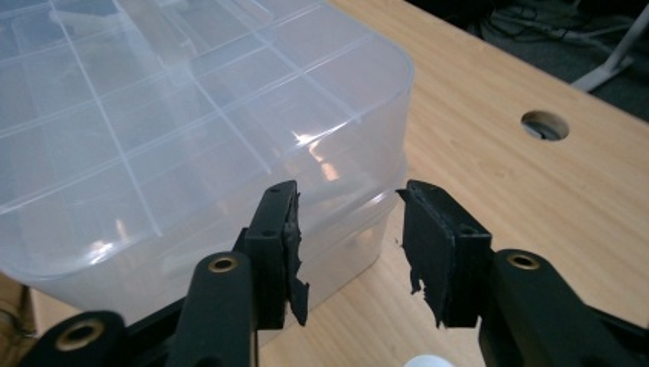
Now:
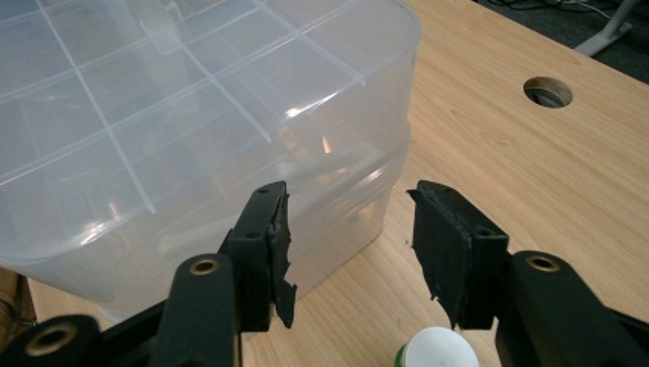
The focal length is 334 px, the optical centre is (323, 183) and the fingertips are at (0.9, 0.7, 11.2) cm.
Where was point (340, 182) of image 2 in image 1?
[339, 208]
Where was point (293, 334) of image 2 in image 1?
[289, 357]
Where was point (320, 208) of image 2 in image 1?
[320, 232]
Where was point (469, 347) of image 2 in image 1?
out of view
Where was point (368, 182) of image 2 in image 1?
[366, 209]
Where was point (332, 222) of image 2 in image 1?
[331, 246]
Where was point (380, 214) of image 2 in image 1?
[377, 240]
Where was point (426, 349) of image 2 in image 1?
out of view
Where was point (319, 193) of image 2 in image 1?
[319, 218]
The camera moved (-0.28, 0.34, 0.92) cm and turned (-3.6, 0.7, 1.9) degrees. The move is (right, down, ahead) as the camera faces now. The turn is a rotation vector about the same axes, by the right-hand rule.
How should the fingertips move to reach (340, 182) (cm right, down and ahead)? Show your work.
In image 1: (339, 208)
Lens distortion: small
Without the rotation = (339, 208) rotated by (3.6, -0.7, -1.9) degrees = (335, 186)
Shift in x = 335 − 340 = -5 px, too small to triangulate
Estimated depth ≈ 17.8 cm
Right of the camera = (x − centre x) × depth / focal length = (340 − 323) × 17.8 / 334 = 0.9 cm
Down from the camera = (y − centre y) × depth / focal length = (182 − 183) × 17.8 / 334 = -0.1 cm
From the fingertips = (right, down, depth) − fingertips = (0.9, -0.1, 17.8) − (0.9, 0.7, 11.2) = (0.0, -0.8, 6.6) cm
Between the fingers? no
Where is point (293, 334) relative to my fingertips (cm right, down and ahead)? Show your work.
In image 1: (289, 357)
Lens distortion: small
Without the rotation = (289, 357) rotated by (3.6, -0.7, -1.9) degrees = (291, 332)
Shift in x = 291 − 293 = -2 px, too small to triangulate
Estimated depth ≈ 24.3 cm
Right of the camera = (x − centre x) × depth / focal length = (293 − 323) × 24.3 / 334 = -2.2 cm
Down from the camera = (y − centre y) × depth / focal length = (334 − 183) × 24.3 / 334 = 11.0 cm
From the fingertips = (right, down, depth) − fingertips = (-2.2, 11.0, 24.3) − (0.9, 0.7, 11.2) = (-3.1, 10.3, 13.1) cm
Between the fingers? no
